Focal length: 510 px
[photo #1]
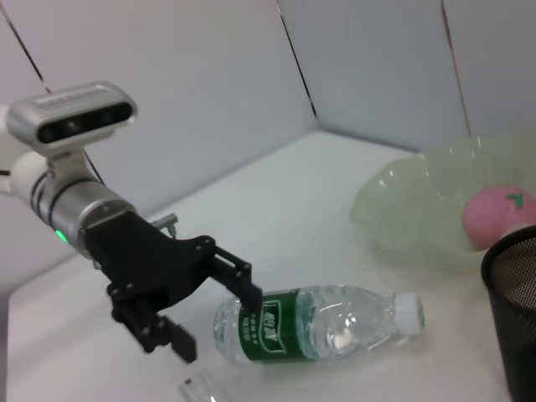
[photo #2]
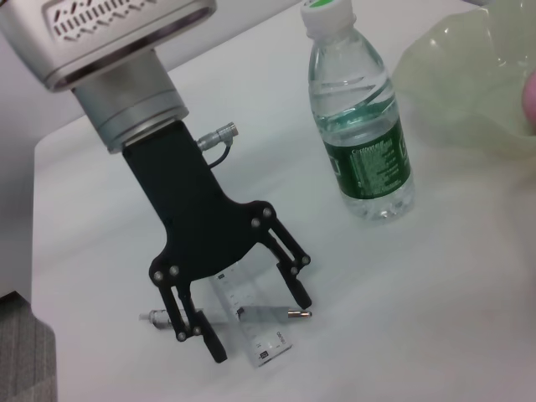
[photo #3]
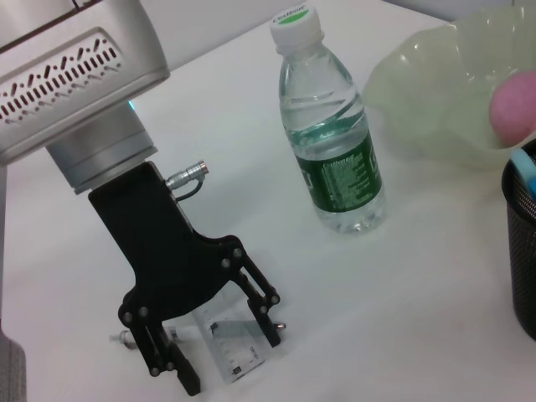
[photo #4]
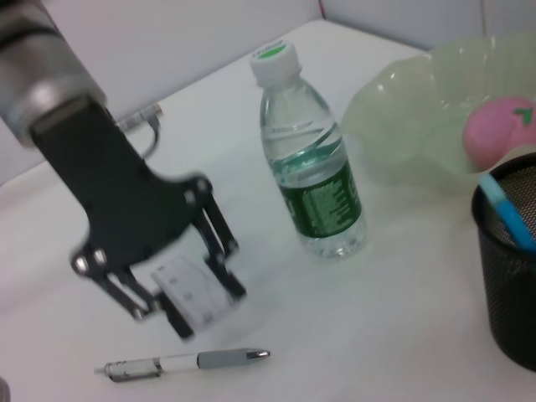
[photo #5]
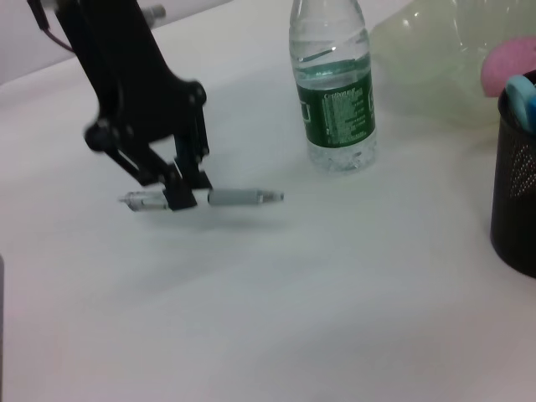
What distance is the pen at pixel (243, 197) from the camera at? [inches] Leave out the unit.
14.1
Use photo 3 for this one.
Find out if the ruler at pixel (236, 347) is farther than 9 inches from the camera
Yes
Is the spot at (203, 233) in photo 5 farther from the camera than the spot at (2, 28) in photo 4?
Yes
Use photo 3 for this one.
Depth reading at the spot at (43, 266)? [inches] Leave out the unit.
20.9
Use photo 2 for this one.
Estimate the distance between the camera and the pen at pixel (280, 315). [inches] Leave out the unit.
14.7
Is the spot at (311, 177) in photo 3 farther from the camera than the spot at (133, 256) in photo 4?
Yes
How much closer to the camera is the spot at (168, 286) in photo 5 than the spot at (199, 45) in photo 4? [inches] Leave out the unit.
17.9
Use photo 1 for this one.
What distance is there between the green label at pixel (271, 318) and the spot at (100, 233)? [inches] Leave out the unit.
6.0
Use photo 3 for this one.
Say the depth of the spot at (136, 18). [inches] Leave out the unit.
9.7
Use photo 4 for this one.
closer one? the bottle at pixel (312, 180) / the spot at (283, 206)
bottle at pixel (312, 180)
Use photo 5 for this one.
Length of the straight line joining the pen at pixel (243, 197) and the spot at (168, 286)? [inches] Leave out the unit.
3.5
